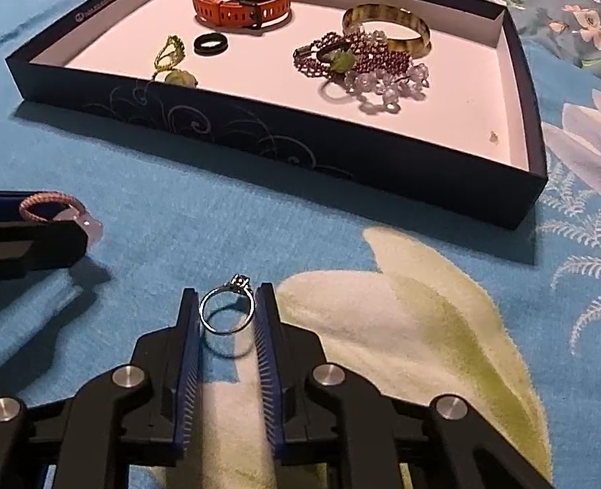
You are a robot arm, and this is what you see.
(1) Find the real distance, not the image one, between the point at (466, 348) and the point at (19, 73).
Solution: 27.4 cm or so.
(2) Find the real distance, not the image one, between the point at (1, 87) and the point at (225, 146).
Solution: 19.4 cm or so.
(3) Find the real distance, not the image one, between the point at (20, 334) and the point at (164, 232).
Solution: 7.2 cm or so.
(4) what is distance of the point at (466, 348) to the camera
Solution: Close to 13.1 cm.
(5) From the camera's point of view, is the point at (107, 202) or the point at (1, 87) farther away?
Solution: The point at (1, 87) is the farther one.
